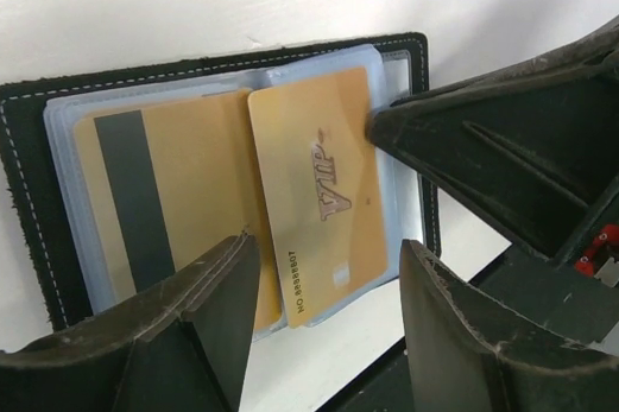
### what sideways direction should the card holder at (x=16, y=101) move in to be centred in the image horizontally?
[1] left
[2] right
[2]

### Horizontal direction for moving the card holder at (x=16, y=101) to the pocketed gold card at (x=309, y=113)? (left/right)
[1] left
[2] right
[2]

